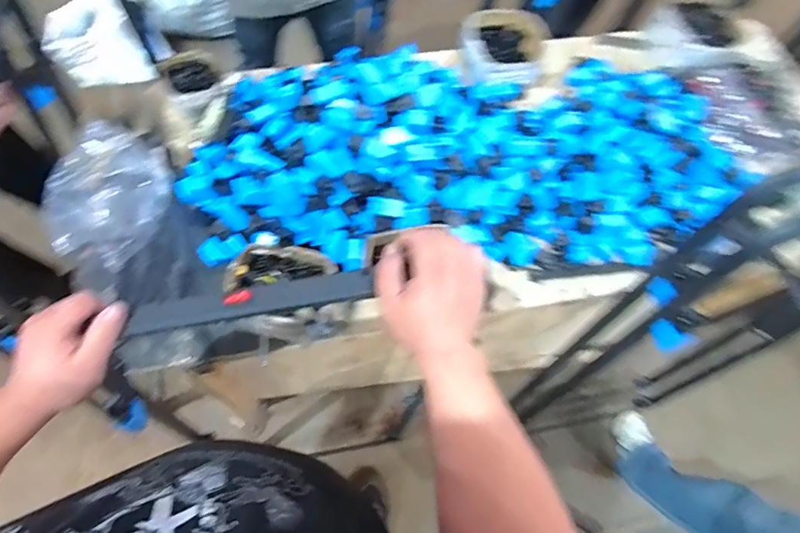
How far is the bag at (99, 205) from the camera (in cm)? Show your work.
Endpoints: (141, 137), (71, 262)
Actual size ≈ 25.2 cm
Apparent size = sqrt((141 - 71)^2 + (262 - 137)^2) = 143 px
Focal length ≈ 470 px
Distance = focal length * actual size / apparent size = 470 * 25.2 / 143 = 82.8 cm
